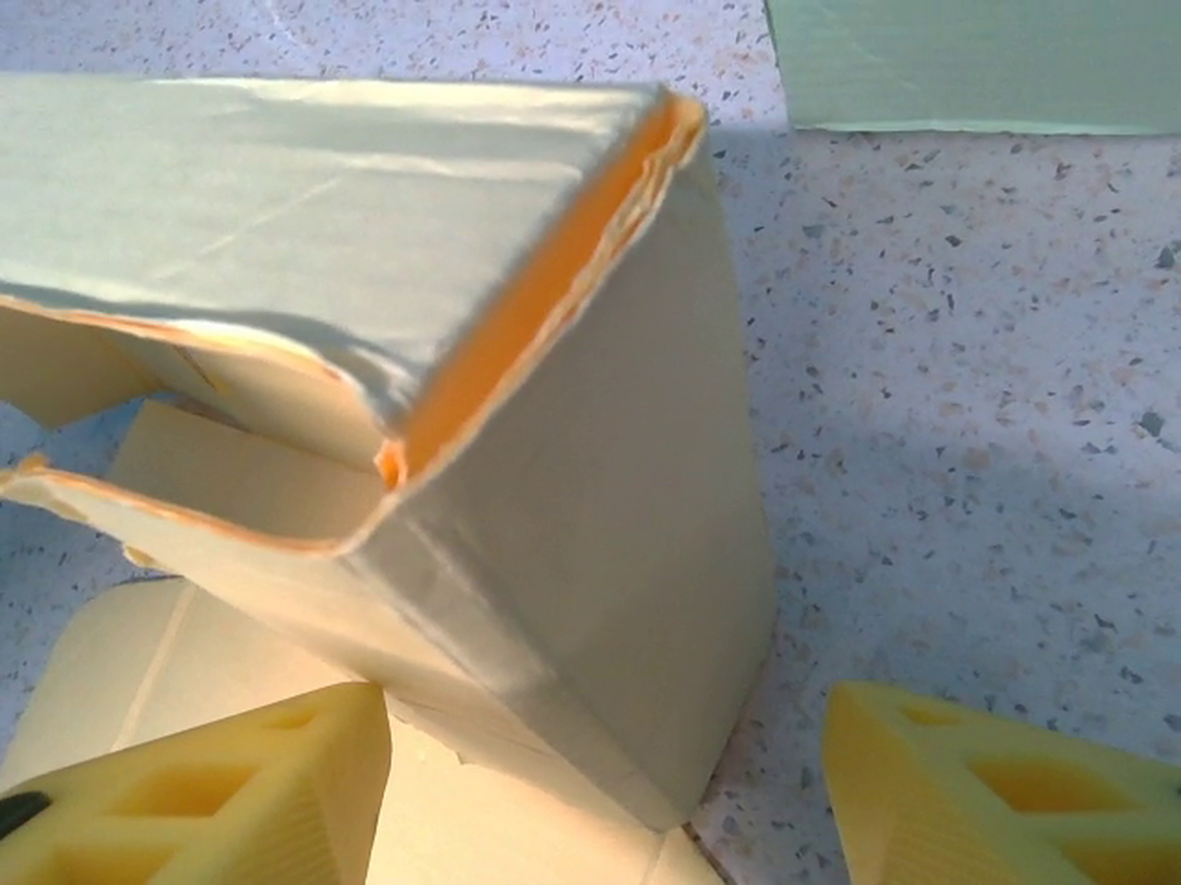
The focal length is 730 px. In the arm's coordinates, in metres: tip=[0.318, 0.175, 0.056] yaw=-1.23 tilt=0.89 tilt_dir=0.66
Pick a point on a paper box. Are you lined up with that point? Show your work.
Paper box: pixel (591, 535)
Spot straight below the gripper: (603, 718)
Gap right in the image: about 0.013 m
Gap up in the image: about 0.015 m
Image right, in the arm's axes = (cos(yaw), sin(yaw)) = (cos(-1.23), sin(-1.23)) = (0.334, -0.942)
Image up, in the arm's axes = (-sin(yaw), cos(yaw)) = (0.942, 0.334)
Move = gap right * image right + gap up * image up = 0.013 * (0.334, -0.942) + 0.015 * (0.942, 0.334) = (0.018, -0.007) m
New position = tip + move = (0.318, 0.175) + (0.018, -0.007) = (0.336, 0.168) m
Length of the move = sqrt(0.018^2 + (-0.007)^2) = 0.019 m
Lined up (within 0.02 m)? 0.019 < 0.02, so yes
